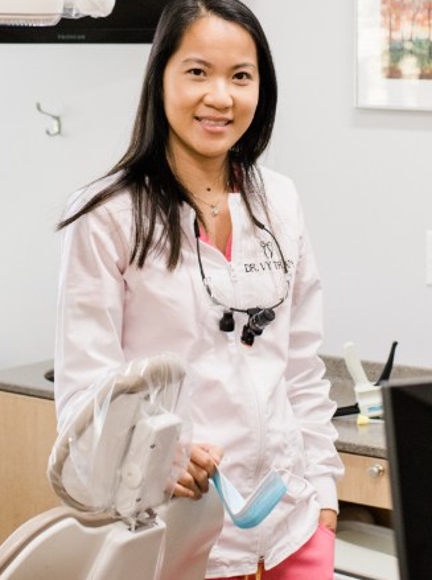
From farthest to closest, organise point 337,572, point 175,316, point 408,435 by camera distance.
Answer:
point 337,572, point 175,316, point 408,435

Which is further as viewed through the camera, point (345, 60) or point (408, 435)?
point (345, 60)

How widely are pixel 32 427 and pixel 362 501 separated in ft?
2.82

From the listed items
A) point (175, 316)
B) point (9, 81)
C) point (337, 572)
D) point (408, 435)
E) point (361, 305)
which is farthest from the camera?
point (9, 81)

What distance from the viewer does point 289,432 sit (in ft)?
5.96

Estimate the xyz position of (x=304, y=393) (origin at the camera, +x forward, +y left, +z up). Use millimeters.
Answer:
(1964, -140, -163)

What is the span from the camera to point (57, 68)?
10.9 feet

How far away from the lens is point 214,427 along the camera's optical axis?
5.66 feet

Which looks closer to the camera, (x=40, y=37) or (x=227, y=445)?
(x=227, y=445)

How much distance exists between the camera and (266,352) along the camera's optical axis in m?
1.80

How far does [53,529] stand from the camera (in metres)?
1.30

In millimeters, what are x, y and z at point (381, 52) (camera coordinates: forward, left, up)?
(2769, -370, 532)

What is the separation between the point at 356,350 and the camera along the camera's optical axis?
2.72 meters

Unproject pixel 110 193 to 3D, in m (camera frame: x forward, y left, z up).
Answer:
(1.74, 0.15, 0.14)

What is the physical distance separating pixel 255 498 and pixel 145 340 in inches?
13.4

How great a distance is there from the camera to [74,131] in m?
3.32

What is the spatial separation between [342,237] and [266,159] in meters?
0.28

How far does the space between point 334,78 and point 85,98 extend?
74cm

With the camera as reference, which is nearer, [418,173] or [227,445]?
[227,445]

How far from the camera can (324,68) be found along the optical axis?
2.89m

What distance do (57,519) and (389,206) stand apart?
1.69 metres

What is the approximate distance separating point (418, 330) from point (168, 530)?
150 centimetres

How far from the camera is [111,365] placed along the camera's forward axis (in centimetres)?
167
